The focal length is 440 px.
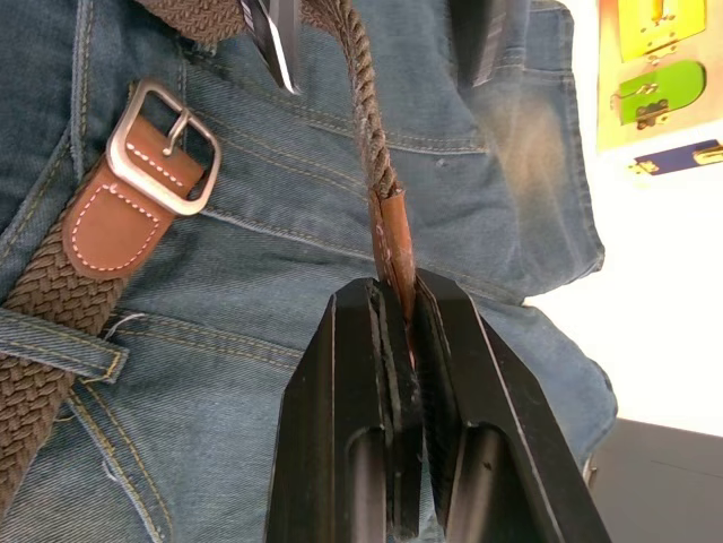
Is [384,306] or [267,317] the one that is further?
[267,317]

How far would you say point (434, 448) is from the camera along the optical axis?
2.59 inches

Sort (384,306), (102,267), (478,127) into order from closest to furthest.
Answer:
(384,306) < (102,267) < (478,127)

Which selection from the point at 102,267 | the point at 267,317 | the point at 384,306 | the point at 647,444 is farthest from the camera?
the point at 647,444

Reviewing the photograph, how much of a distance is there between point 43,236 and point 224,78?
3.91 inches

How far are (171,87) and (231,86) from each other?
0.028m

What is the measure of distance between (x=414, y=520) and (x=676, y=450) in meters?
0.512

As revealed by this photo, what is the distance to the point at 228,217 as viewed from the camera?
0.629ft

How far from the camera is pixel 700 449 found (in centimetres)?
43.4

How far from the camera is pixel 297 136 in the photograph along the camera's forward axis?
0.723ft

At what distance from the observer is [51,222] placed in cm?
14.6

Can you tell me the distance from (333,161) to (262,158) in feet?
0.139

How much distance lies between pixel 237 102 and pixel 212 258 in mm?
71

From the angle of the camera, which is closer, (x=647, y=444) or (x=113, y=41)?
(x=113, y=41)

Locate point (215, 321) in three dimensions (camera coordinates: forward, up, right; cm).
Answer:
(18.8, -2.4, -6.1)

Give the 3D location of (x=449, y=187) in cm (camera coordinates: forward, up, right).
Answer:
(29.9, 5.3, 6.0)

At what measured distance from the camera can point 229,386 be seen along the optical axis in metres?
0.196

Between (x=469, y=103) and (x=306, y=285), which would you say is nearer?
(x=306, y=285)

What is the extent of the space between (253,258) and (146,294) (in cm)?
4.8

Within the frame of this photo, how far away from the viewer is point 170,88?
0.578 ft

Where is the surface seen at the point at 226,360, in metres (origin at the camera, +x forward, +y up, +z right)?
(0.194, -0.041, -0.058)

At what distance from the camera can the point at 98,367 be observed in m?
0.155

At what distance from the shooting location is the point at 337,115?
237 mm
